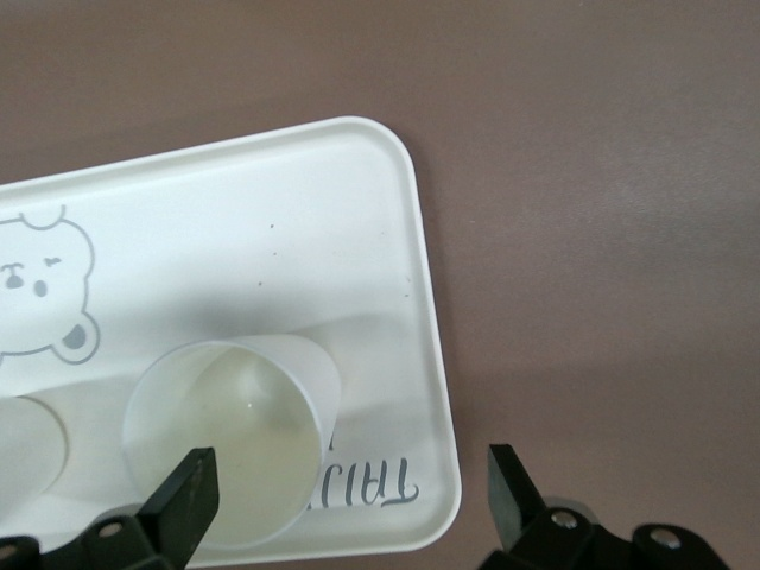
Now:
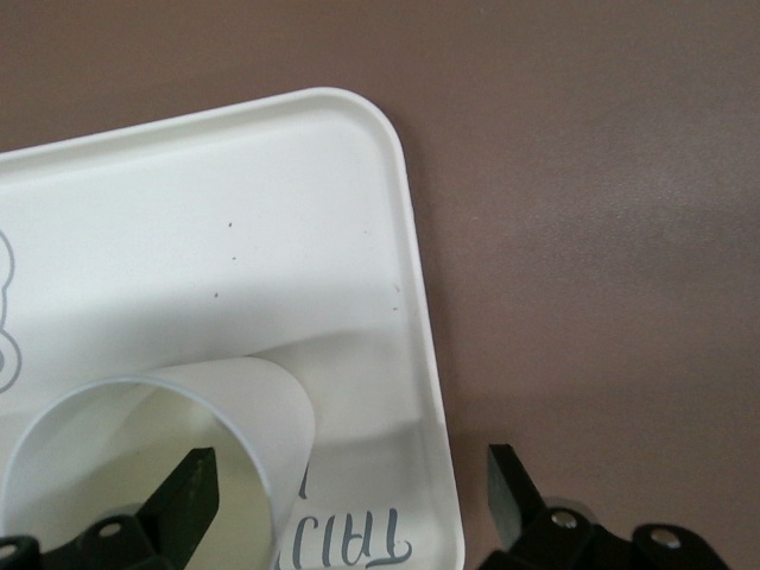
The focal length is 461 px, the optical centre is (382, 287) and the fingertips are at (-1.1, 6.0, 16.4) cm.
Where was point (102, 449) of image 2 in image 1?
[178, 406]
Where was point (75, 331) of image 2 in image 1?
[143, 313]
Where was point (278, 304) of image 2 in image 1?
[310, 291]
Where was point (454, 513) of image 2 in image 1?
[453, 462]
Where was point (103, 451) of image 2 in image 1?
[179, 408]
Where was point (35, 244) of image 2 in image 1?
[110, 241]
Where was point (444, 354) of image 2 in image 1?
[446, 332]
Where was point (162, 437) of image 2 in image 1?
[222, 396]
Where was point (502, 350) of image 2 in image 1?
[495, 332]
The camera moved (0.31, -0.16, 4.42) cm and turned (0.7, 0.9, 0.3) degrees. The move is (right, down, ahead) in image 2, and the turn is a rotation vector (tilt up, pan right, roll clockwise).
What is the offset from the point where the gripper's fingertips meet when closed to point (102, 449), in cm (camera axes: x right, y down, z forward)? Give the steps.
Same point in image 1: (178, 406)
Lens distortion: small
Without the rotation = (178, 406) rotated by (-0.7, -0.9, -0.3) degrees = (169, 414)
Disparity in x = 169 - 102 = 67 px
Pixels from centre = 169 - 382 = -213 px
Depth = (focal length * move right - pixels from centre * move ahead) / disparity = (461 * 0.31 - (-213) * 4.42) / 67 = (142.91 - (-941.46)) / 67 = 1084.37 / 67 = 16.2 cm
Right of the camera = (x - centre x) * depth / focal length = (102 - 382) * 16.2 / 461 = -9.8 cm
Down from the camera = (y - centre y) * depth / focal length = (449 - 287) * 16.2 / 461 = 5.7 cm
Offset = (right, down, depth) - fingertips = (-9.8, 5.7, 16.2) - (-1.1, 6.0, 16.4) = (-8.7, -0.3, -0.2) cm
Between the fingers? no
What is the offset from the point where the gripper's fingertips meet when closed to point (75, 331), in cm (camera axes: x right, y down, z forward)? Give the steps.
Same point in image 1: (143, 313)
Lens distortion: small
Without the rotation = (143, 313) rotated by (-0.7, -0.9, -0.3) degrees = (134, 320)
Disparity in x = 134 - 75 = 59 px
Pixels from centre = 134 - 382 = -248 px
Depth = (focal length * move right - pixels from centre * move ahead) / disparity = (461 * 0.31 - (-248) * 4.42) / 59 = (142.91 - (-1096.16)) / 59 = 1239.07 / 59 = 21.0 cm
Right of the camera ≈ -14.2 cm
Down from the camera ≈ 2.1 cm
Offset = (right, down, depth) - fingertips = (-14.2, 2.1, 21.0) - (-1.1, 6.0, 16.4) = (-13.1, -3.9, 4.6) cm
Between the fingers? no
